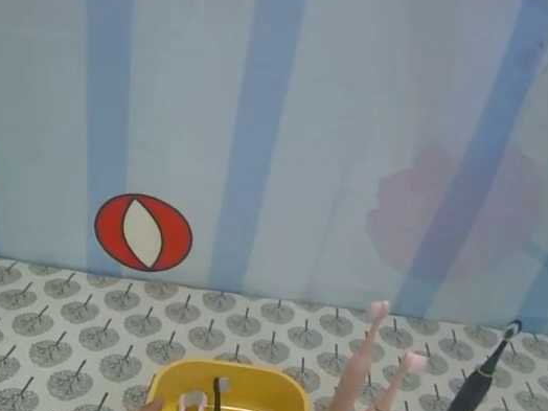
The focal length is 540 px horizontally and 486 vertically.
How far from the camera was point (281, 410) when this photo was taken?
0.567 meters

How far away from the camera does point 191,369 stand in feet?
1.851

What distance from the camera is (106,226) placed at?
0.762 meters

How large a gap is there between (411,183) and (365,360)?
0.293 metres

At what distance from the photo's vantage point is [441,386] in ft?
2.290

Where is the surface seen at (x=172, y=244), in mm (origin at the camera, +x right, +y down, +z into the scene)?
(-148, 63, 772)

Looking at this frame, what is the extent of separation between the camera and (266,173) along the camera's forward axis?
713 millimetres

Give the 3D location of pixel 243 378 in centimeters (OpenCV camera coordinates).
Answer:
(-3.4, 20.9, 57.1)

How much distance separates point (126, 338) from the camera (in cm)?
66.6

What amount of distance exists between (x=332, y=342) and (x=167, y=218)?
29.9 centimetres

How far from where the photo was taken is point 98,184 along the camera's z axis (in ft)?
2.386

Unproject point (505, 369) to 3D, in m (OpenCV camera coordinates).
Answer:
(0.327, 0.257, 0.764)

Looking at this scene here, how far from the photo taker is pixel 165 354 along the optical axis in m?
0.653

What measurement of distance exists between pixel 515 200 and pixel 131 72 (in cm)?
52.2

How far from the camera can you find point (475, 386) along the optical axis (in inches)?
22.08
